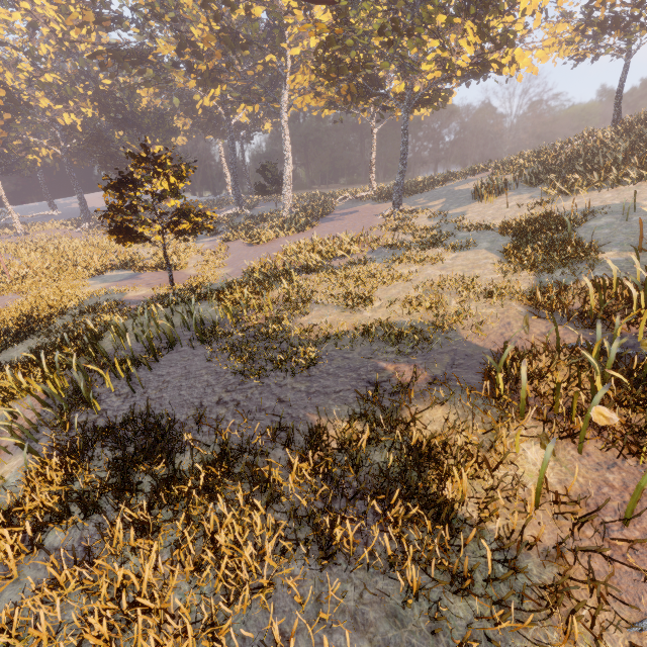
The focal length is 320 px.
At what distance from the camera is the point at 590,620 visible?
9.69ft

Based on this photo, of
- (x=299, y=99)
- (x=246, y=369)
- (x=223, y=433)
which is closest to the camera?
(x=223, y=433)

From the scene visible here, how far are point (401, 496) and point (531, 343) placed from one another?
4.11 m

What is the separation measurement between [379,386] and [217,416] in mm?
3506

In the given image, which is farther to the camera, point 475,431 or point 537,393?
point 537,393

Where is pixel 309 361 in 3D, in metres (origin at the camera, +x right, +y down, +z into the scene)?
(-0.35, 0.97, 8.25)

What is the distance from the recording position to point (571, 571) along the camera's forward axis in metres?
3.29

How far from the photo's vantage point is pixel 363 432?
5.33m

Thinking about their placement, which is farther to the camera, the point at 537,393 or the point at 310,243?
the point at 310,243

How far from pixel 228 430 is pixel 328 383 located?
2.28 metres

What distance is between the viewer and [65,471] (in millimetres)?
6266

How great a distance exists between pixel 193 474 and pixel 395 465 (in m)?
3.44

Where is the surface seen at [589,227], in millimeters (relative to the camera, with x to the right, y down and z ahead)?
(9836, -3528, 11945)

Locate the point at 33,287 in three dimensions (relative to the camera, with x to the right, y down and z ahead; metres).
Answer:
(-19.17, -2.37, 21.41)

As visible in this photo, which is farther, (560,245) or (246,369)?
(560,245)

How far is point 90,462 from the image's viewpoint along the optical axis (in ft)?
21.0

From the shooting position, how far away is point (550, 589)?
308 cm

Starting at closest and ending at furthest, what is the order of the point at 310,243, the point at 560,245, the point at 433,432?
1. the point at 433,432
2. the point at 560,245
3. the point at 310,243

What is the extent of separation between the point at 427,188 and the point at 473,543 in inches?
1345

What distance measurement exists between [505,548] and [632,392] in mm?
3327

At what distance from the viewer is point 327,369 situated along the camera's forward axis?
773 centimetres

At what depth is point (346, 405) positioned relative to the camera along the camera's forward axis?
21.0 feet

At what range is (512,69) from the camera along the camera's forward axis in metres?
19.4
